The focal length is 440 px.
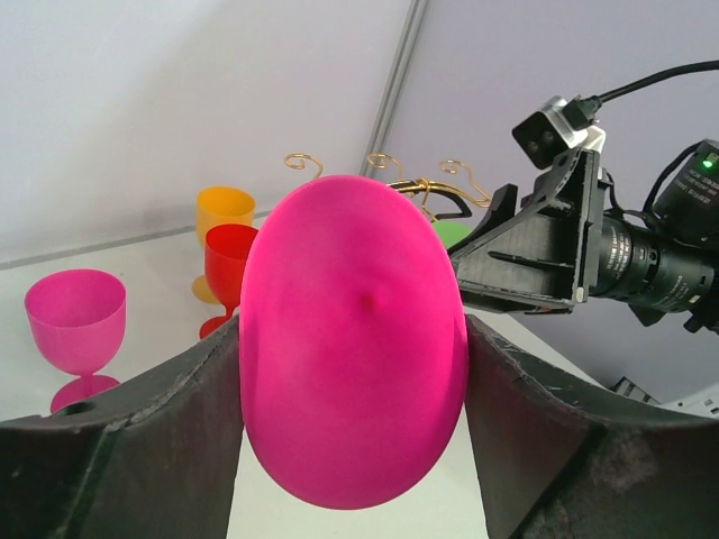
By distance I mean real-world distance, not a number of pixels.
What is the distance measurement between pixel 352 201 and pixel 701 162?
0.26 meters

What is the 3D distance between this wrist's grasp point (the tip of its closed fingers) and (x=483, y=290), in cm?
12.1

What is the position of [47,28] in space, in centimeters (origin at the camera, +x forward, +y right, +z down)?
(51.8, -37.7, -28.9)

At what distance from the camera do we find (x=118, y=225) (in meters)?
0.74

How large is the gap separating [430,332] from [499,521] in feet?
0.15

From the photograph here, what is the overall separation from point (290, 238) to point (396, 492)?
0.246ft

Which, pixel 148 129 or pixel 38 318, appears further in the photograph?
pixel 148 129

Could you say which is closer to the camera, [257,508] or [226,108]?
[257,508]

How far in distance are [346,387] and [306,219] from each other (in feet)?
0.15

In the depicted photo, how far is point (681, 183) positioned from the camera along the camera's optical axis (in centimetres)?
27.5

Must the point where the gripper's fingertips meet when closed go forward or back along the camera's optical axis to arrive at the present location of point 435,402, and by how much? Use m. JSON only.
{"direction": "back", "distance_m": 0.031}

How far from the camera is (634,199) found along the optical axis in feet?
2.39

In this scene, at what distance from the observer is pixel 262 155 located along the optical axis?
2.834 feet

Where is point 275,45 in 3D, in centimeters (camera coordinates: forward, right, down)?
(73.6, -14.7, -38.1)

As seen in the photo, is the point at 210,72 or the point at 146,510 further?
the point at 210,72

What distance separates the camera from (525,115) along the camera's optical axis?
819 mm

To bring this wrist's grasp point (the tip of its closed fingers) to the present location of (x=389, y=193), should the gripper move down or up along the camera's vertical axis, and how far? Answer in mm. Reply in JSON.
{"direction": "up", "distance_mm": 39}

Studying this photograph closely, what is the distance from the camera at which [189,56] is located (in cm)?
65.0

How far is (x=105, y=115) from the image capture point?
61.7cm

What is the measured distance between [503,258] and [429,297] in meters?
0.15

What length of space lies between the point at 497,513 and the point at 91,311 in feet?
1.53

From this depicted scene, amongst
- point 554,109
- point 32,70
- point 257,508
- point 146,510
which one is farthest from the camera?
point 32,70

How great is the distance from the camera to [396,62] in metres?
0.95

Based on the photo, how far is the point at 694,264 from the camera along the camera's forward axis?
286mm

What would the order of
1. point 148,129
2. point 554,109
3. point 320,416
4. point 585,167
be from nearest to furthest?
point 320,416 → point 585,167 → point 554,109 → point 148,129

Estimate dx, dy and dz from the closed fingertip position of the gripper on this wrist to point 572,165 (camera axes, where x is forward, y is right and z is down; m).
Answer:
(0.107, 0.126, -0.080)

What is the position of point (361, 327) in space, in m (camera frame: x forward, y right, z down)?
(0.116, 0.000, 0.015)
